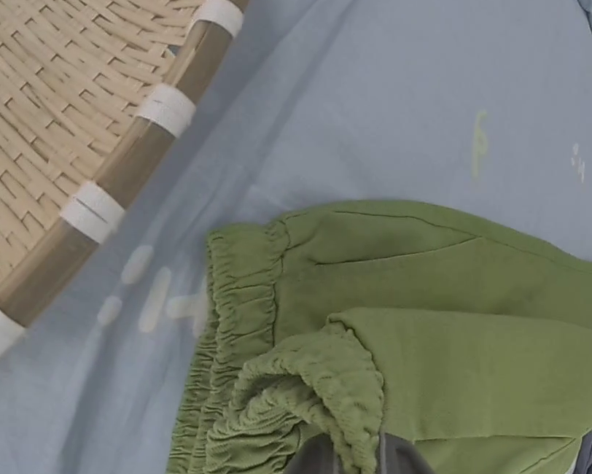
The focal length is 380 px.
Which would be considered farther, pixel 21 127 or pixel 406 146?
pixel 406 146

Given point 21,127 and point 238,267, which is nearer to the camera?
point 21,127

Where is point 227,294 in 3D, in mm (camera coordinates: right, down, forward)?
(-28, 23, 154)

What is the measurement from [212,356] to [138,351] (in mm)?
30

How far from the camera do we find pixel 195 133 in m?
0.153

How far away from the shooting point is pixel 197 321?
0.516 ft

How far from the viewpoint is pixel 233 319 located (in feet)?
0.505

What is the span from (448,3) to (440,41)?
3.7 centimetres

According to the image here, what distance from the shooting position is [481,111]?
0.826 feet

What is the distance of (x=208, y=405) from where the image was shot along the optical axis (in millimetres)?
151

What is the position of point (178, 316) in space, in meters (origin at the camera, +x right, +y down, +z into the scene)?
(-0.049, 0.033, 0.154)

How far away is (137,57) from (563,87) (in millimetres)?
409

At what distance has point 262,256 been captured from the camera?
0.161 metres

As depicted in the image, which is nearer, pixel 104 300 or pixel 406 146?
pixel 104 300

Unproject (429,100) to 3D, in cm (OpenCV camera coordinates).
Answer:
(8.3, -8.7, 22.3)

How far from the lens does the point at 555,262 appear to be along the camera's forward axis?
30.2 centimetres

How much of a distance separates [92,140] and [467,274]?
0.219 m

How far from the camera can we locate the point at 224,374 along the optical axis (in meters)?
0.151

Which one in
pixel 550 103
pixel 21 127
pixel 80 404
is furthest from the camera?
pixel 550 103

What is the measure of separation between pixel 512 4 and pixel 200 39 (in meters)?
0.337

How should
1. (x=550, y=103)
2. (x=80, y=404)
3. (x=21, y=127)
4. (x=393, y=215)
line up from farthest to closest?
1. (x=550, y=103)
2. (x=393, y=215)
3. (x=80, y=404)
4. (x=21, y=127)

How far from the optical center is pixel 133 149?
72mm

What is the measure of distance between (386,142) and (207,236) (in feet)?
0.373
